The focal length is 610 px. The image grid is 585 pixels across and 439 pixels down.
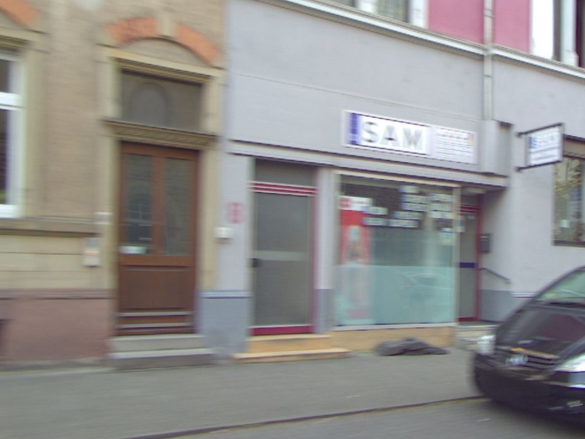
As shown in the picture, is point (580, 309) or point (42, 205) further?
point (42, 205)

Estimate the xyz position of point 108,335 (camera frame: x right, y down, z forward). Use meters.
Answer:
(-2.27, 1.41, 7.82)

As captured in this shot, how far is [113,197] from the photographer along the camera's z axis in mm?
8123

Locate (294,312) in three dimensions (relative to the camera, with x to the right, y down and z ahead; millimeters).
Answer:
(47, 1359, 9207)

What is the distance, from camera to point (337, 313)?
368 inches

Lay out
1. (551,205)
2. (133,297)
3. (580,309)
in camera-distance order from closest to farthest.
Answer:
(580,309) → (133,297) → (551,205)

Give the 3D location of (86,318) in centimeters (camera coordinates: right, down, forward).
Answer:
(-249, 117, 767)

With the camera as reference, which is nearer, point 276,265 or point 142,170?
point 142,170

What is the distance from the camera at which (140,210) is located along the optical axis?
328 inches

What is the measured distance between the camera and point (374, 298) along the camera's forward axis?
395 inches

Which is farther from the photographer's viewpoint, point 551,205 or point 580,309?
point 551,205

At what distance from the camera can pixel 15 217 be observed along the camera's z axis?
7.44 m

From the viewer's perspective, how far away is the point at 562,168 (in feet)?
40.3

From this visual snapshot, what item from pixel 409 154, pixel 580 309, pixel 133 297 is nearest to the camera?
pixel 580 309

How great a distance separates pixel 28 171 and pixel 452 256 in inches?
257

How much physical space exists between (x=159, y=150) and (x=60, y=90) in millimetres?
1364

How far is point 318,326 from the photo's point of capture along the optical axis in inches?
361

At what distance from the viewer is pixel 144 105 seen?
11.9 m

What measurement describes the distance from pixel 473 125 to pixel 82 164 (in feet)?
20.9

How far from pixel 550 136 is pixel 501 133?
99 cm

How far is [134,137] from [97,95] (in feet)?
2.09

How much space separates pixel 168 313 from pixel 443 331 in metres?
4.61

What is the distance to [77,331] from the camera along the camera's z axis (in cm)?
761
